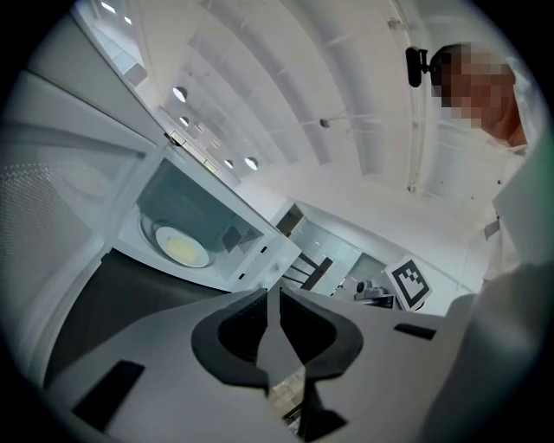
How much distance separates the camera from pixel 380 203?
2.438 meters

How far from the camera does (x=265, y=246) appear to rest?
368 millimetres

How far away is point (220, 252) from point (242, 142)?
6197 mm

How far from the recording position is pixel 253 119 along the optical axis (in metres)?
3.723

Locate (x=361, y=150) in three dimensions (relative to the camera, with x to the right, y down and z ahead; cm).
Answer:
(187.6, -161.5, 236.4)

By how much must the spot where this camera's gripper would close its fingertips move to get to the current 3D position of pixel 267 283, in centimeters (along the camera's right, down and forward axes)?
(-3.3, 12.9, 27.2)

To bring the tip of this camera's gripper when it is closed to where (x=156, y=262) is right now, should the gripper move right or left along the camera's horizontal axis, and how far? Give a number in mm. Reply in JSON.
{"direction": "left", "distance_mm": 264}

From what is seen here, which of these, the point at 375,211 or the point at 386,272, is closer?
the point at 386,272

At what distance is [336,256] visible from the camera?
4257 millimetres

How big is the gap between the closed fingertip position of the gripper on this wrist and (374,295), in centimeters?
12.2

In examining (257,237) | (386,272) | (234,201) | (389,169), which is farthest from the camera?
(389,169)

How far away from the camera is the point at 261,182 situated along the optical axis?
5.558m

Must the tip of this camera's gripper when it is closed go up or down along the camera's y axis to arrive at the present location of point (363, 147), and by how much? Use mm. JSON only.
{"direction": "up", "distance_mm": 1730}

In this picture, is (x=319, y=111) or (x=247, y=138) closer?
(x=319, y=111)

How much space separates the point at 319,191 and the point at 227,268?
3679mm

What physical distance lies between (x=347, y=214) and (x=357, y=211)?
22.8 centimetres

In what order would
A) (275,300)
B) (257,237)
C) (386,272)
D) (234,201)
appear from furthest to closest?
(275,300) → (257,237) → (234,201) → (386,272)

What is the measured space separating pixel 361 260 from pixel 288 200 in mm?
3243

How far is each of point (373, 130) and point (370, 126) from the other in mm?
84

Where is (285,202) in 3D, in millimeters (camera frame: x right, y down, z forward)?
(324, -784, 4572)

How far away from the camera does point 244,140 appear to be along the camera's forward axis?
5025mm

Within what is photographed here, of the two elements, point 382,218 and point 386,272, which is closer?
point 386,272

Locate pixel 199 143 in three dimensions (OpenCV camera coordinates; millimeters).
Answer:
(-3616, -3845, 5106)

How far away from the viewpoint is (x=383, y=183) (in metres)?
2.514

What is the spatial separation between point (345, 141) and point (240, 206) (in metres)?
3.335

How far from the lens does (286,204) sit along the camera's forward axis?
4.627m

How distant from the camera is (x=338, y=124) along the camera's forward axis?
7.387 ft
